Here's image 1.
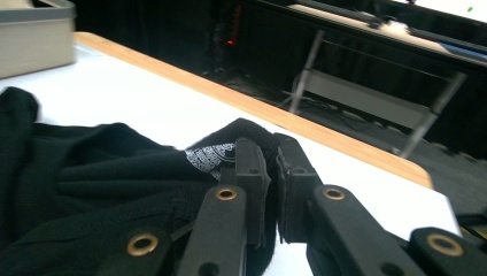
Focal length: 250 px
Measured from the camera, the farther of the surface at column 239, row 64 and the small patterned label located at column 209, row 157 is the surface at column 239, row 64.
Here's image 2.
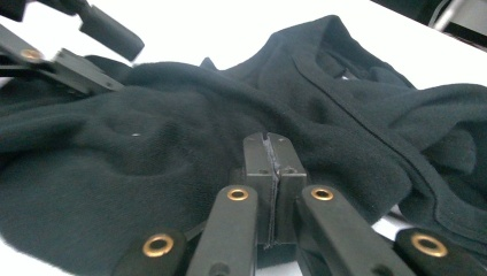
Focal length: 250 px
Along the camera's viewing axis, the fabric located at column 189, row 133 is 0.5 ft out.
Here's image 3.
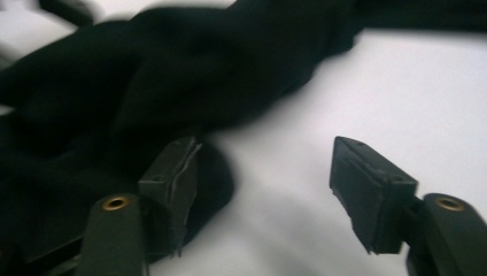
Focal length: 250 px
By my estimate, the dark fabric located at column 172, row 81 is 0.5 ft from the camera.
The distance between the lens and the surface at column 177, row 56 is 0.5 ft.
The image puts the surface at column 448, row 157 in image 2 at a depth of 0.5 ft.
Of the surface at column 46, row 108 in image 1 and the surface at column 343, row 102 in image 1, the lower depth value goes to the surface at column 46, row 108 in image 1.
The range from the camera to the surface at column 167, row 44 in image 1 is 5.2 ft.
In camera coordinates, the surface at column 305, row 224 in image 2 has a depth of 0.2 ft.
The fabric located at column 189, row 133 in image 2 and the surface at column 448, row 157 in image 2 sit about 0.5 ft from each other.
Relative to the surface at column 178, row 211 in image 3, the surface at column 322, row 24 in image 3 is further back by 0.4 ft.
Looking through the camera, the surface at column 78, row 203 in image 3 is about 0.4 ft away.
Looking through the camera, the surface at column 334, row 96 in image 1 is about 5.5 ft away.
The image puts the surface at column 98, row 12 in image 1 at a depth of 4.1 ft.
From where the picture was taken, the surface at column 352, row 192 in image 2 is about 0.4 ft away.
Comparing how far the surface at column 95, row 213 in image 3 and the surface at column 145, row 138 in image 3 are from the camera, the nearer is the surface at column 95, row 213 in image 3.
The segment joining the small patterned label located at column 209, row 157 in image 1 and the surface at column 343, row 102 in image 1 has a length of 5.5 ft.
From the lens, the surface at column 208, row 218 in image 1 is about 0.2 ft away.
